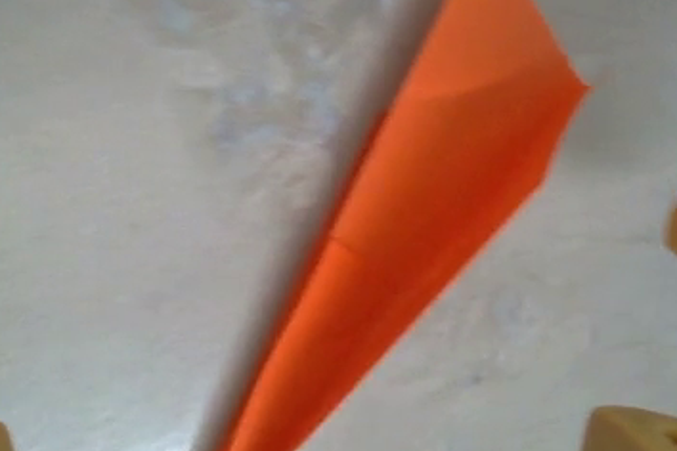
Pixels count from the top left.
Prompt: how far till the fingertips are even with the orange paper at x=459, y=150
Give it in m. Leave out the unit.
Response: 0.150

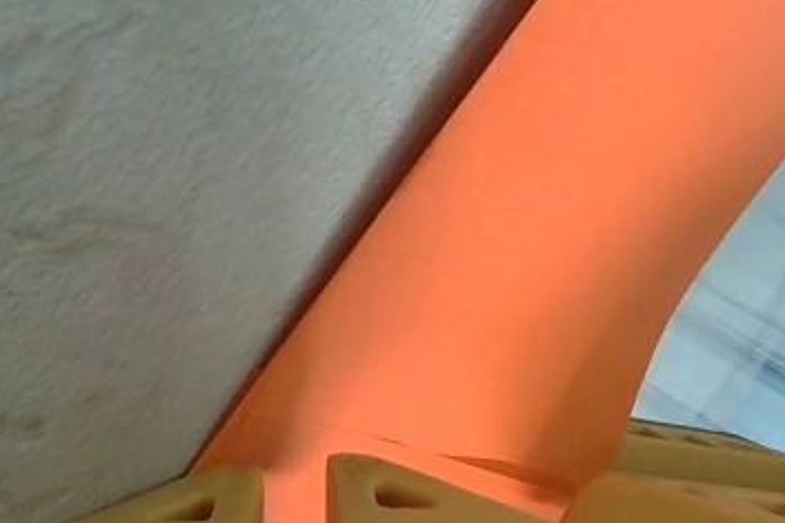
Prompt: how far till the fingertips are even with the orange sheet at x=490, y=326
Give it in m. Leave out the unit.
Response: 0.023

